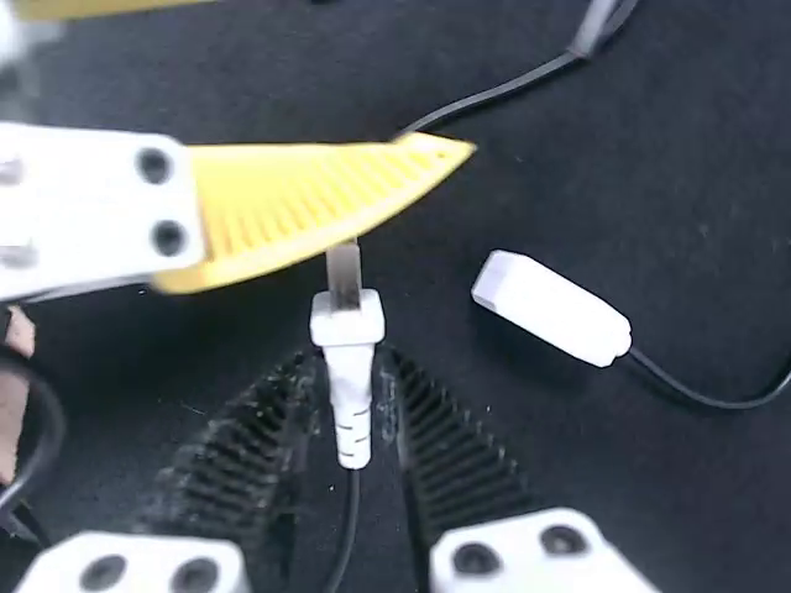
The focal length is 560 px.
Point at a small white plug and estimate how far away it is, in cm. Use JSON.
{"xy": [514, 287], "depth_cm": 18.1}
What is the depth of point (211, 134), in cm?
20.0
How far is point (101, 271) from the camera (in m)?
0.076
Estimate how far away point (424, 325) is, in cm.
21.1
